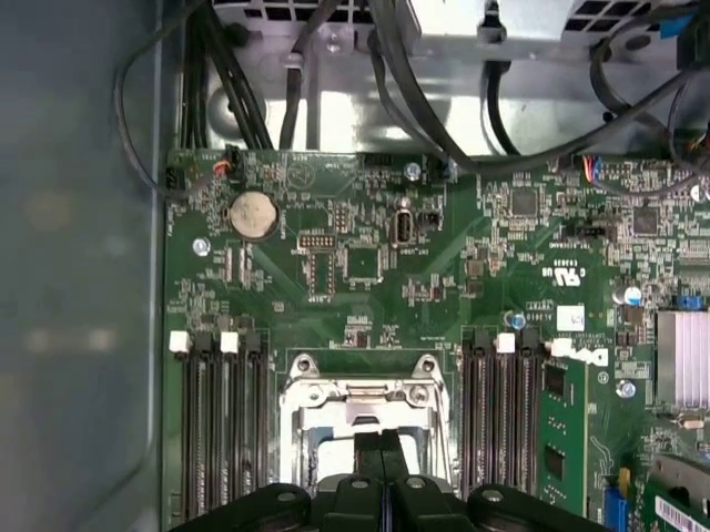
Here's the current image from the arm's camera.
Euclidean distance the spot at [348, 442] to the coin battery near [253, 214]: 4.2 inches
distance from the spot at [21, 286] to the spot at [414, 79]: 5.0 inches
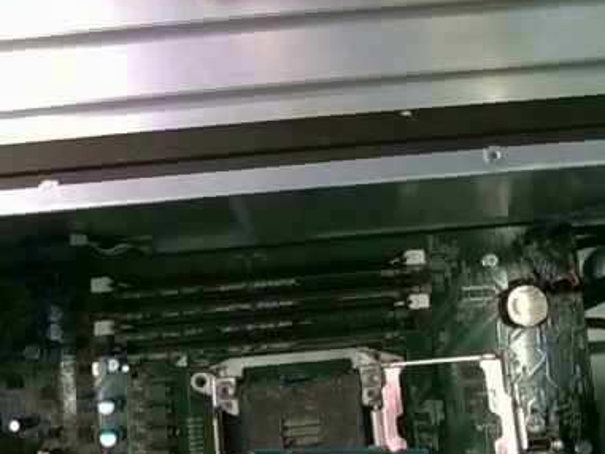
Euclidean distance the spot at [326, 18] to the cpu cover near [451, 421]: 8.8 inches
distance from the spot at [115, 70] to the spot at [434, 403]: 9.5 inches
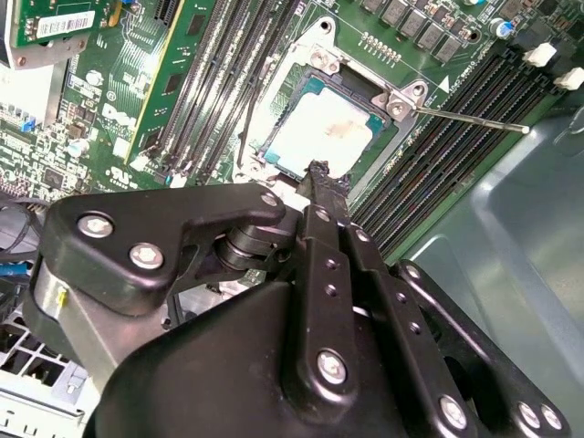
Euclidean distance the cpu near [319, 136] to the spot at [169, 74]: 3.1 inches
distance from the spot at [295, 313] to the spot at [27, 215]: 9.5 inches
